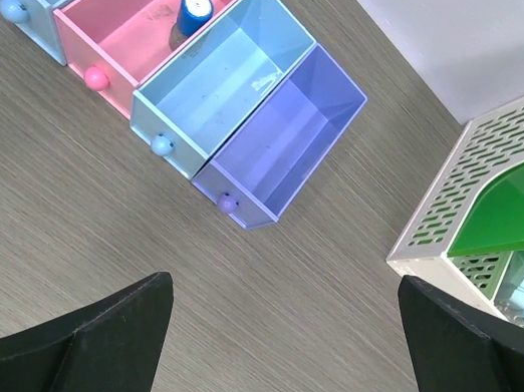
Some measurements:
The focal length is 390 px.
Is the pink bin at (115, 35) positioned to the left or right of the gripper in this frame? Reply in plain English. The side of the gripper that the pink bin at (115, 35) is on is the left.
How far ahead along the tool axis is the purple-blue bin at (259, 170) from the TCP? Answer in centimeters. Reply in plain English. The gripper's remaining advance to be level with the purple-blue bin at (259, 170) is 23.0 cm.
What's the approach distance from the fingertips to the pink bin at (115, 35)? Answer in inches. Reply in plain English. Depth-wise, along the approach, the pink bin at (115, 35) lies in front of the fingers by 11.5 in.
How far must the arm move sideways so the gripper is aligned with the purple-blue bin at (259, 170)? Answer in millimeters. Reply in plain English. Taken left-right from the claw, the purple-blue bin at (259, 170) is located 30 mm left.
